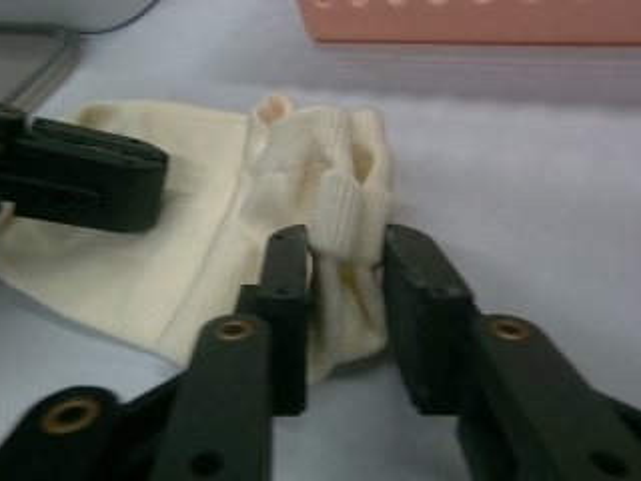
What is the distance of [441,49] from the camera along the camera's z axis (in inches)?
6.55

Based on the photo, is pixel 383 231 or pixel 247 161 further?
pixel 247 161

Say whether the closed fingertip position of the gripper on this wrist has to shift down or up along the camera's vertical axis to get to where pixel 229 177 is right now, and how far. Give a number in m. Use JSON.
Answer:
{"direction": "up", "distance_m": 0.027}

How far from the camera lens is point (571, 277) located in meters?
0.105

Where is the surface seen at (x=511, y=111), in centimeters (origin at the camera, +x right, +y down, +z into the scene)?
(6.1, -4.1, 14.0)

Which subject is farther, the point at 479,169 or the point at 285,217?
the point at 479,169

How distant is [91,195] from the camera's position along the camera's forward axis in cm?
10.9

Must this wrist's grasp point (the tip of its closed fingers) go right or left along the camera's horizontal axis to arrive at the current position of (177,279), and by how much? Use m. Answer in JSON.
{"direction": "left", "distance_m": 0.046}

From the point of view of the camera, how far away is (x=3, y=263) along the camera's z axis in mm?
139

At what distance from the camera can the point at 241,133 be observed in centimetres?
16.0

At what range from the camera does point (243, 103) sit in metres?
0.178

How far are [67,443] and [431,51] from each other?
0.168 metres

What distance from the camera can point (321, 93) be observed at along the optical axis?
170mm

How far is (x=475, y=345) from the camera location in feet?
0.220

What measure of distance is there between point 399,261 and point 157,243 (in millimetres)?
81

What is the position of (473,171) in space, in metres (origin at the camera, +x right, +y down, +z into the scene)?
(0.046, -0.021, 0.130)

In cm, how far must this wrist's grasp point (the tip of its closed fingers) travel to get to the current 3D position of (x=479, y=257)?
3.5

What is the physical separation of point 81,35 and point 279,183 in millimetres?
236

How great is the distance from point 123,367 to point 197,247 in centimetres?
3.7

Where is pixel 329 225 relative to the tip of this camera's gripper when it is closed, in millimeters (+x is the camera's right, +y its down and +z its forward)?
(-5, -10, -24)

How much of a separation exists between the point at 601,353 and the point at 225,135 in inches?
5.21

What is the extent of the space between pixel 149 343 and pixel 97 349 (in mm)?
24

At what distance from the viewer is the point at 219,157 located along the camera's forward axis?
15.3 cm

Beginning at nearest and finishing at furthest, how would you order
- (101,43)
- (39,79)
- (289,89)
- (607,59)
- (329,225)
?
(329,225) → (607,59) → (289,89) → (39,79) → (101,43)

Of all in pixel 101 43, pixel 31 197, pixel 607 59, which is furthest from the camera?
pixel 101 43

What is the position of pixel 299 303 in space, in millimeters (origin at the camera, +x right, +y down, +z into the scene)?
(-3, 10, 70)
